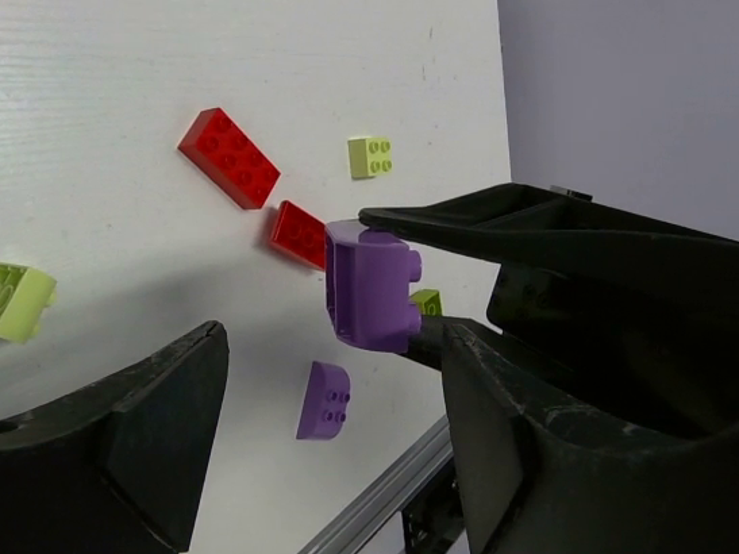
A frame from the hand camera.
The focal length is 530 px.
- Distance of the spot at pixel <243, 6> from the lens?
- about 0.35m
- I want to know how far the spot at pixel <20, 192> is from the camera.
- about 0.26m
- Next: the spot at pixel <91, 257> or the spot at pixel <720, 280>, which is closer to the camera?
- the spot at pixel <720, 280>
